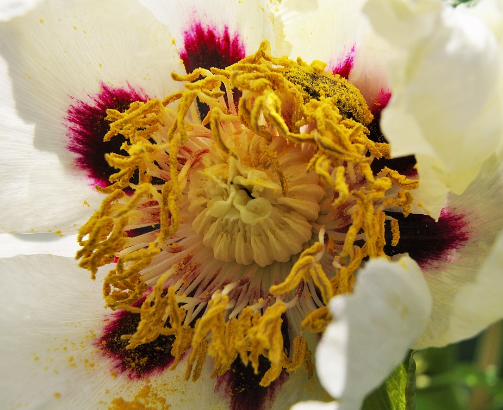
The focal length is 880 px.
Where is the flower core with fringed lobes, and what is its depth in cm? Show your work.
Location: (243, 210)
Edge pixels: (134, 346), (341, 80)
Size in pixels = √((341 - 134)² + (346 - 80)²) = 337 px
Physical size ≈ 6.2 cm
Depth = focal length × physical size / size in pixels = 880 × 6.2 / 337 = 16.2 cm
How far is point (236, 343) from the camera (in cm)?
14.7
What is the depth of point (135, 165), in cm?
16.3
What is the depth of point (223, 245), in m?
0.167
